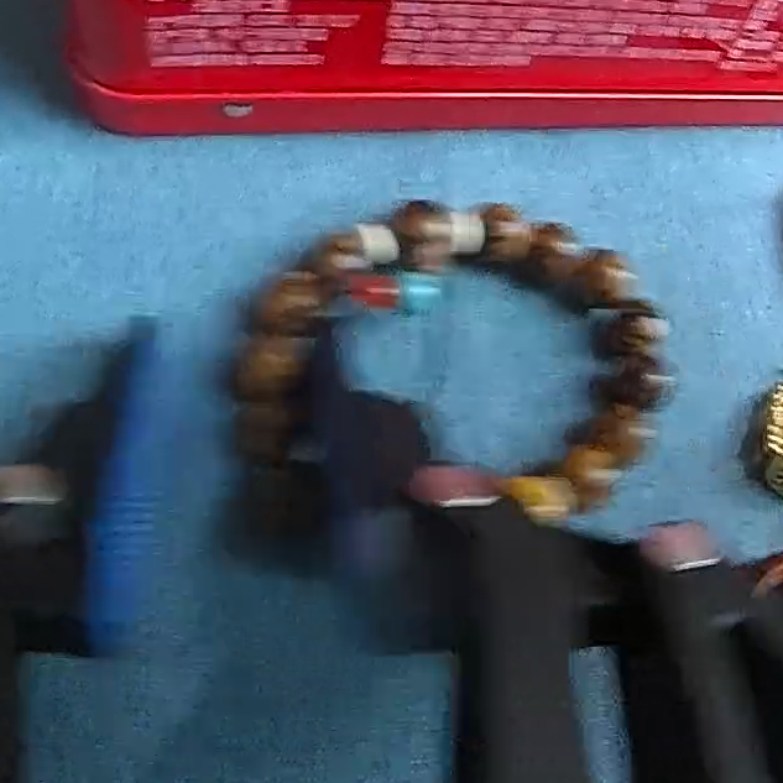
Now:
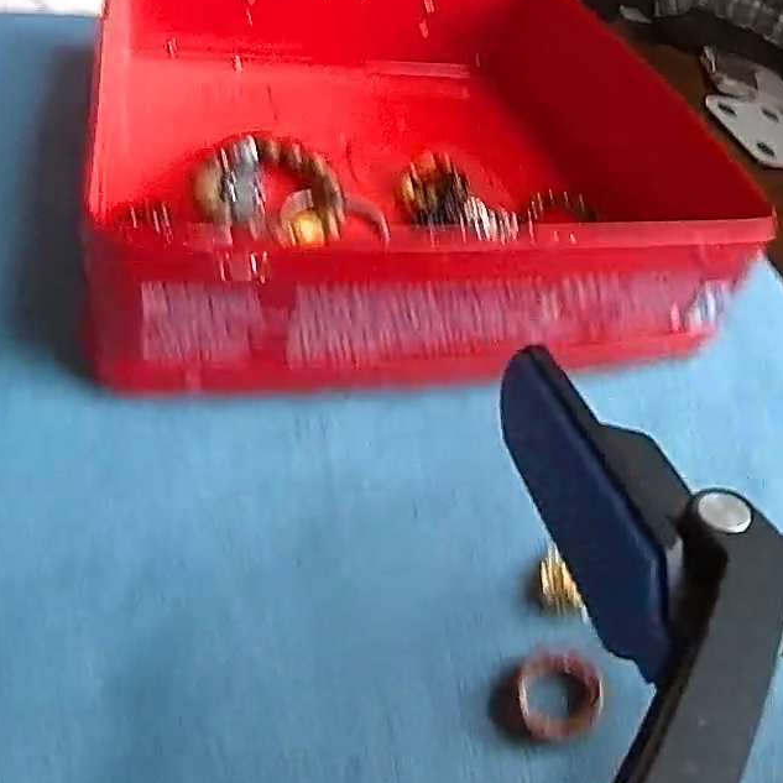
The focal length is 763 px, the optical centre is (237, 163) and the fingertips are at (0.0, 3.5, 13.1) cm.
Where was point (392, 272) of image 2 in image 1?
out of view
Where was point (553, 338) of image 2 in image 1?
[759, 65]
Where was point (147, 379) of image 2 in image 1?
[161, 101]
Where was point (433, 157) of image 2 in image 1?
out of view
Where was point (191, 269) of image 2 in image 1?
out of view
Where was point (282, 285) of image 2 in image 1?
out of view
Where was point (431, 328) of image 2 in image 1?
[608, 28]
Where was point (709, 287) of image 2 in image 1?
out of view
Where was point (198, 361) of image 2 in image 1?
[241, 66]
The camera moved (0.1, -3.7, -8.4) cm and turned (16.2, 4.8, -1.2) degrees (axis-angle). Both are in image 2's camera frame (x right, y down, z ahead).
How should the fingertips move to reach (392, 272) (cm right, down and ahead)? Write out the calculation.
In image 1: out of view, so can't triangulate
Depth by eye: about 21.1 cm
Right of the camera = (x - centre x) * depth / focal length = (392 - 237) * 21.1 / 763 = 4.3 cm
Down from the camera = (y - centre y) * depth / focal length = (272 - 163) * 21.1 / 763 = 3.0 cm
From the fingertips = (right, down, depth) - fingertips = (4.3, 3.0, 21.1) - (0.0, 3.5, 13.1) = (4.3, -0.5, 8.0) cm
Is that point where the fingertips would close? no
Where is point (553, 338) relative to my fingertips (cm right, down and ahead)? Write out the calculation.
In image 1: (759, 65)
Lens distortion: too large to triangulate
Depth by eye: about 23.9 cm
Right of the camera: about 10.7 cm
Down from the camera: about 5.9 cm
From the fingertips = (right, down, depth) - fingertips = (10.7, 5.9, 23.9) - (0.0, 3.5, 13.1) = (10.7, 2.4, 10.8) cm
Is that point where the fingertips would close? no
